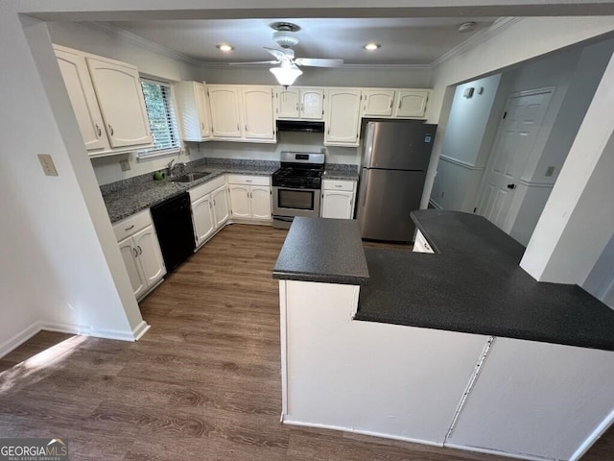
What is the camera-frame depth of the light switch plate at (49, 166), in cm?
137.5
